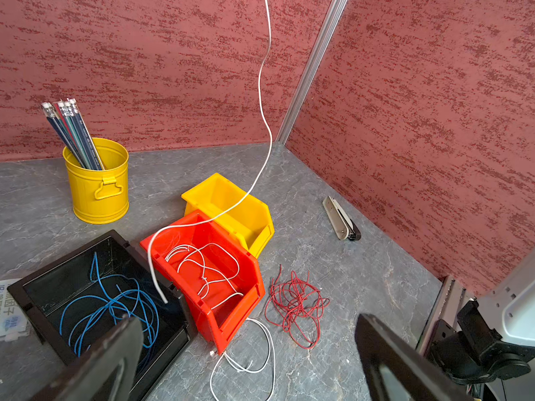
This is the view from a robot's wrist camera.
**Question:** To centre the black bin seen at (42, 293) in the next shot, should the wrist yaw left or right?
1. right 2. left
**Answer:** 2

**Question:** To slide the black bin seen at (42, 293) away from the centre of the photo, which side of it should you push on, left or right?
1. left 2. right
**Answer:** 2

